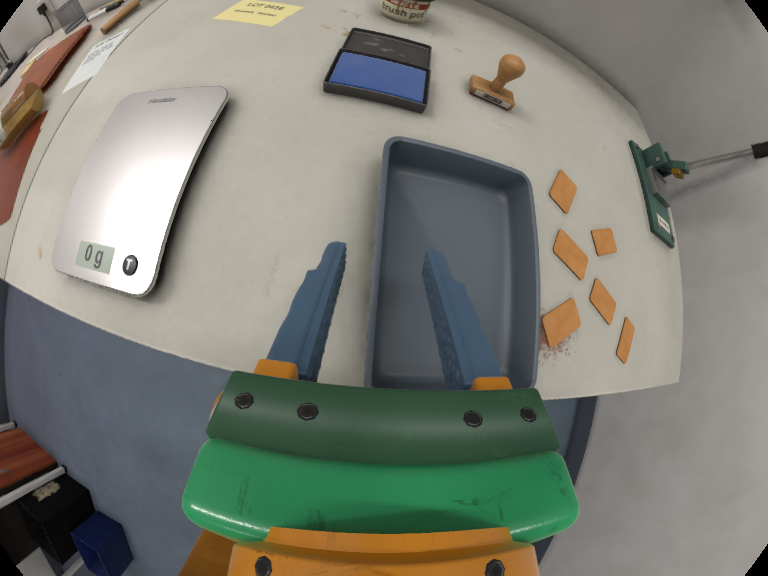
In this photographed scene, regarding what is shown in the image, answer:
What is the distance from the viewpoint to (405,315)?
220mm

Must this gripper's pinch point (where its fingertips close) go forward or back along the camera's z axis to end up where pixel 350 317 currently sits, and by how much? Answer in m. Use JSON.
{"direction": "forward", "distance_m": 0.046}

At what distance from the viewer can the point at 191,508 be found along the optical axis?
0.098ft

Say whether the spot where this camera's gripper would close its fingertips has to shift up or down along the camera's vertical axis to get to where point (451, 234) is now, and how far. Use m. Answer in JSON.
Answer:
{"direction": "up", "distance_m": 0.030}

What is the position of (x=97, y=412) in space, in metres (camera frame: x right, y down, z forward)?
(-1.252, 0.544, 0.655)

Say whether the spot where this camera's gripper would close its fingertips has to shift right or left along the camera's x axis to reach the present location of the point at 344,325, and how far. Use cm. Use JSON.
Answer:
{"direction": "left", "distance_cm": 3.1}

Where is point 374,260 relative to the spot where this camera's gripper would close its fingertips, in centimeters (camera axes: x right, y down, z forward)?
(-0.7, -0.1, 2.0)

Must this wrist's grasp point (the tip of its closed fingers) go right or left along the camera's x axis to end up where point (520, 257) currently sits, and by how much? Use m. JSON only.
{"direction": "right", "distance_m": 0.126}

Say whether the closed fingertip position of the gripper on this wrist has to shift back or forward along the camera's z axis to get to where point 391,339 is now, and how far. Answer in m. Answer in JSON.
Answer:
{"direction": "forward", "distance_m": 0.048}

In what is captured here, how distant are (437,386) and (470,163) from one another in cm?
19.3

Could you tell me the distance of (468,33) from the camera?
1.015 ft

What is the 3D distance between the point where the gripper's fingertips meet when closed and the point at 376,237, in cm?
2.8

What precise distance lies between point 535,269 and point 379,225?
0.140m

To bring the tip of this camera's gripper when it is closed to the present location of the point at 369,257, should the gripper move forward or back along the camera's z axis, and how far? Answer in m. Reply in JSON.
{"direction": "forward", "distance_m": 0.055}

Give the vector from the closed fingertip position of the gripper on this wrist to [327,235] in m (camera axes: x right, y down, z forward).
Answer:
(-0.046, -0.024, 0.051)

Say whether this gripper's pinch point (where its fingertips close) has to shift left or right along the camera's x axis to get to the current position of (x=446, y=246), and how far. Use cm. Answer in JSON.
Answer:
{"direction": "right", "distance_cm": 5.4}

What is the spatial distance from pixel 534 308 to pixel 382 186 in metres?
0.160

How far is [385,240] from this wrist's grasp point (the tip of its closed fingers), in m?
0.060

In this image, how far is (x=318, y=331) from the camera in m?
0.094

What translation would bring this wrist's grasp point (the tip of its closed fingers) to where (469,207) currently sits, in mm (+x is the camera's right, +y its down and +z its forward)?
(80, -58, 80)
